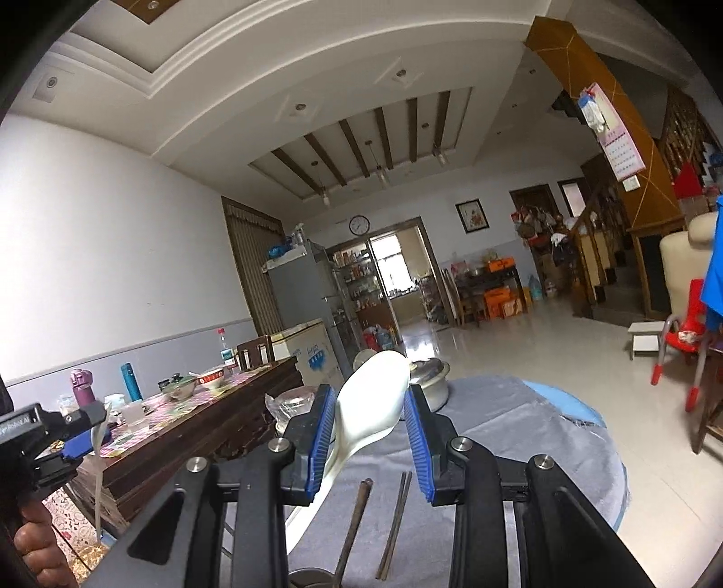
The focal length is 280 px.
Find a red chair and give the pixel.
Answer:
[687,335]

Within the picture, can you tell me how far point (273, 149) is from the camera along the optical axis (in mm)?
2351

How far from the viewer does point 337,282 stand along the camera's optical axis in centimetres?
403.1

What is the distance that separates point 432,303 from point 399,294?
25.57 inches

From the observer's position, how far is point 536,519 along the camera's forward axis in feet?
0.159

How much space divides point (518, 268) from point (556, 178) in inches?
83.18

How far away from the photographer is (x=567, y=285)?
3.680 meters

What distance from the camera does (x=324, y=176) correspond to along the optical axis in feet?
11.670

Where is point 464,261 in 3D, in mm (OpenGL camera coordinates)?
(1682, 985, -4483)

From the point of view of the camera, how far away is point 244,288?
8.961ft

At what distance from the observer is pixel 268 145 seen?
225.7 centimetres

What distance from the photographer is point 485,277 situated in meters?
3.912

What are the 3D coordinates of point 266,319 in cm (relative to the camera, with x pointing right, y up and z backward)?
(-112.0, -0.2, -299.7)

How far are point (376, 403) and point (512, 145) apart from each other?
5.731 metres

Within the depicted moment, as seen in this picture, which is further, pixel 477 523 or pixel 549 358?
pixel 549 358

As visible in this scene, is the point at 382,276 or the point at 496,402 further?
the point at 382,276

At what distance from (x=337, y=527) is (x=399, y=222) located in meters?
4.783

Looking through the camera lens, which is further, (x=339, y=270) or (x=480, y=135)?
(x=339, y=270)
